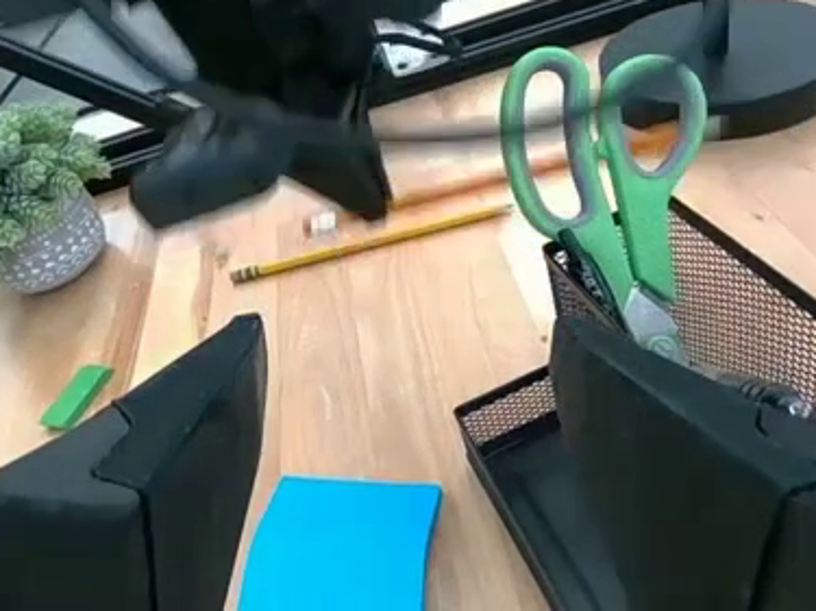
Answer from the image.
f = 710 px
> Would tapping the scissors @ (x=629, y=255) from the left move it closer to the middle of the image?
No
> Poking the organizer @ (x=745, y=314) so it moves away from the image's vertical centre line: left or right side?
Left
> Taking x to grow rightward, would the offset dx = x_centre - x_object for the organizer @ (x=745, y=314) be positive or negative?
Negative
